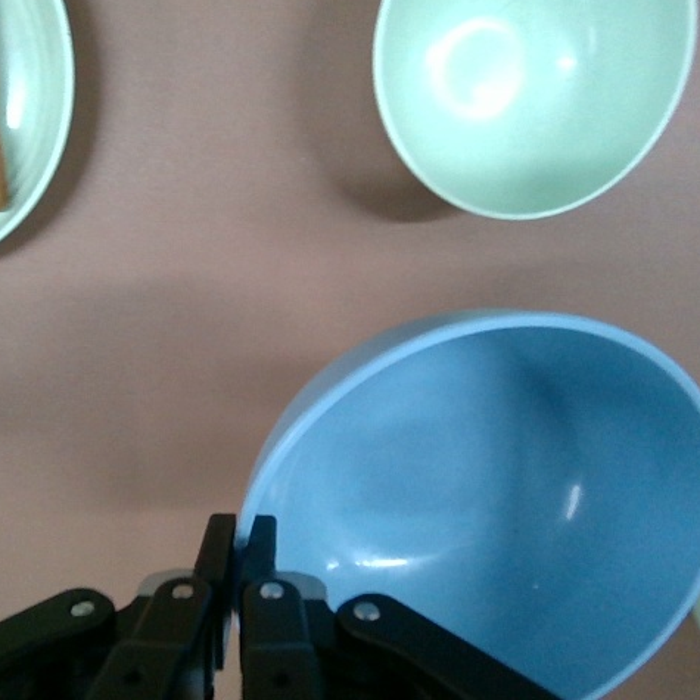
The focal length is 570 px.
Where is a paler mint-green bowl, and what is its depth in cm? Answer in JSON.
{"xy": [523, 102], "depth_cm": 28.1}
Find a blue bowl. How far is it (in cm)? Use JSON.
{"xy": [510, 472], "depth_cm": 18.7}
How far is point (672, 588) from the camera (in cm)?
15.4
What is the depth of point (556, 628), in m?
0.173
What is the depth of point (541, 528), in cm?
18.4
